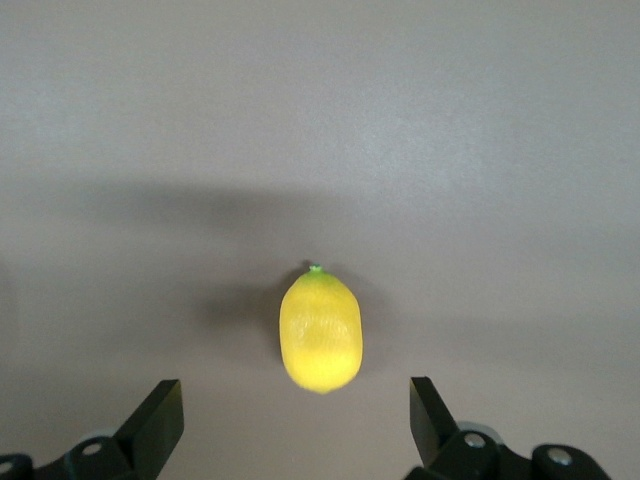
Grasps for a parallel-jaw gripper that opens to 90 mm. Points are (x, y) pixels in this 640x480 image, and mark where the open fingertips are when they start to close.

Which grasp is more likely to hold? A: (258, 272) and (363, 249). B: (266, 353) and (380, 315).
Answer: B

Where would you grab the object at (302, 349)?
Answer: [[267, 332], [375, 318]]

